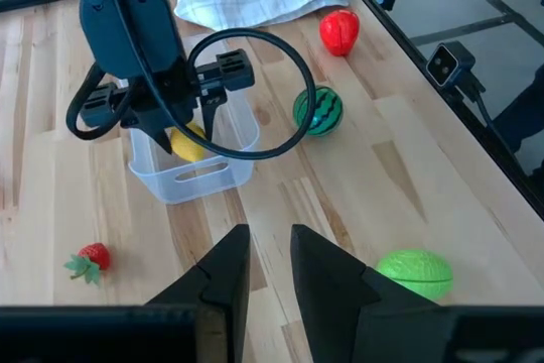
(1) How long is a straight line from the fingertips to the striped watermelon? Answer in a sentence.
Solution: The striped watermelon sits 0.317m from the gripper's fingertips.
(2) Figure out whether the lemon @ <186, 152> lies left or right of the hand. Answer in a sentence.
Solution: The lemon @ <186, 152> is positioned to the gripper's left.
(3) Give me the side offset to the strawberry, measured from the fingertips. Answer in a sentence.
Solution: Measured sideways from the fingers, the position of the strawberry is 0.170m to the left.
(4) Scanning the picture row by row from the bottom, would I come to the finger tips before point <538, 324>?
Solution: No.
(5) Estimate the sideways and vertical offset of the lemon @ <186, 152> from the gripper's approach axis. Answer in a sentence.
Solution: To center the lemon @ <186, 152> on the tool axis, the gripper moves 0.072m to the left and 0.028m down.
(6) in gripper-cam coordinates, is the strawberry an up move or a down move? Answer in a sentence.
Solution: From the wrist cam's viewpoint, getting the tool on the strawberry means going down.
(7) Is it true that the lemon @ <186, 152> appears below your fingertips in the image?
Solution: No.
